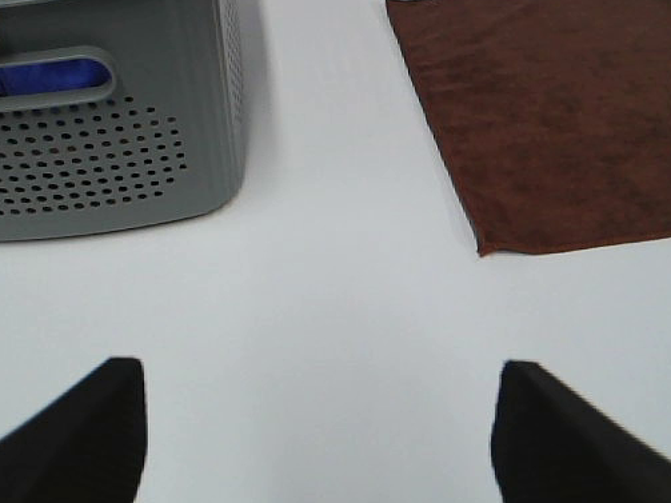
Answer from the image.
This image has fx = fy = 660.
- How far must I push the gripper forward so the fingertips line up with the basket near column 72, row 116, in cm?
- approx. 27.8 centimetres
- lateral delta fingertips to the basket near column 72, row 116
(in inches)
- left 5.5 inches
